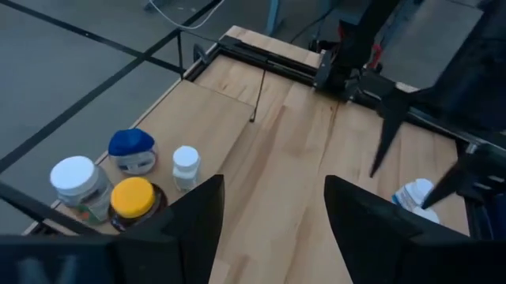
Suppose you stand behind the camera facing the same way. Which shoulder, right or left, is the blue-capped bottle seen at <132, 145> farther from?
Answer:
right
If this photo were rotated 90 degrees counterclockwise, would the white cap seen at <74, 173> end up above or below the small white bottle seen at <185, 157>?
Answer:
below
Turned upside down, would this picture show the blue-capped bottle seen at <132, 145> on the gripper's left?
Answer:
no
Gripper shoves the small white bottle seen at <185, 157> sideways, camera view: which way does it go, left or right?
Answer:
left
